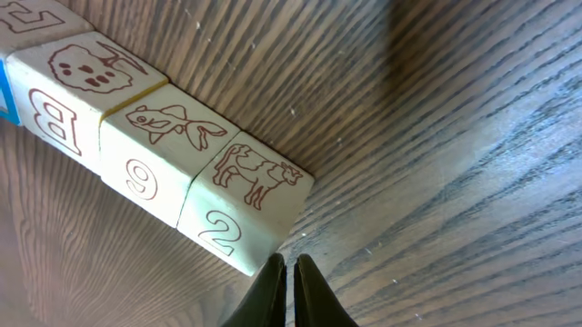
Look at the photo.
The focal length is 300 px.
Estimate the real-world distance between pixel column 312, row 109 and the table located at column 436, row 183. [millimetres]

About 43 mm

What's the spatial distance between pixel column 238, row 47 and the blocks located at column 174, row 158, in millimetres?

About 38 mm

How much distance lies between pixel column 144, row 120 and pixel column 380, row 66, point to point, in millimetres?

About 70 mm

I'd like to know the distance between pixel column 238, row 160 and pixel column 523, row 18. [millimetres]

About 78 mm

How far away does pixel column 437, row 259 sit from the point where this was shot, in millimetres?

About 105 mm

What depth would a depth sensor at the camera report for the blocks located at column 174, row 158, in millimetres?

About 85 mm

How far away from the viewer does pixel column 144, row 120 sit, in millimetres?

About 89 mm

